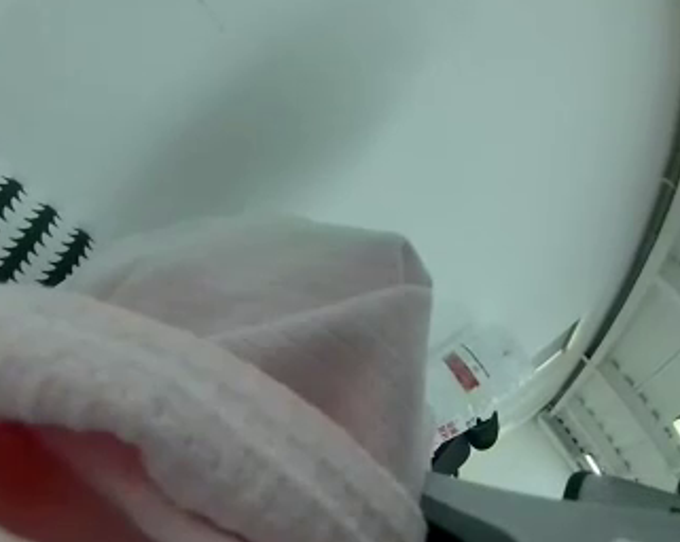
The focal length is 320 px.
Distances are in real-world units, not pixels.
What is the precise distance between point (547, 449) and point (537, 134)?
19.024 feet

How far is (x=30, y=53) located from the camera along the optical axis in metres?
0.247

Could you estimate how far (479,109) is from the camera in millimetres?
653

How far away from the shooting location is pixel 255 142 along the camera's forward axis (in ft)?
1.585

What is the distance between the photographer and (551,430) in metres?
4.958

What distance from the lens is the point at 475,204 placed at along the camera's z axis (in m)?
0.833

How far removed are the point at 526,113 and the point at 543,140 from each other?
0.138m

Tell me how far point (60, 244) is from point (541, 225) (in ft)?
4.388

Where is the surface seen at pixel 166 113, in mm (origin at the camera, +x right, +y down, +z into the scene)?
(-233, -229, 389)

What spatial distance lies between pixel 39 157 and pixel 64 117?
0.070 m

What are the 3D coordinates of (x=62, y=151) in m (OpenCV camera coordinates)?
(-0.373, -0.181, 0.334)

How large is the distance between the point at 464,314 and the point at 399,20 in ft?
3.193

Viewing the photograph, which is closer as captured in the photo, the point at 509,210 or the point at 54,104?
the point at 54,104

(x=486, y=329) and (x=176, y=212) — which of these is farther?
(x=486, y=329)

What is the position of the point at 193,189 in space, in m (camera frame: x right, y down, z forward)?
(-0.229, -0.136, 0.474)

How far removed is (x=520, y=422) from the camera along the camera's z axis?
4964 millimetres

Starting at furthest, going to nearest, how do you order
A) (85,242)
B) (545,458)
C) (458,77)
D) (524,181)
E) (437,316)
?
(545,458) > (437,316) > (524,181) > (458,77) > (85,242)

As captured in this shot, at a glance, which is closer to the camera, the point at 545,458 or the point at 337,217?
the point at 337,217

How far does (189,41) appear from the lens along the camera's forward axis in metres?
0.351

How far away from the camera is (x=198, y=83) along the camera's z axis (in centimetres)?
38.9

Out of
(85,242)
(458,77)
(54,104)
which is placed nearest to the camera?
(54,104)

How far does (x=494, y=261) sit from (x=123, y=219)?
1056mm

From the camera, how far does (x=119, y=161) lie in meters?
0.389
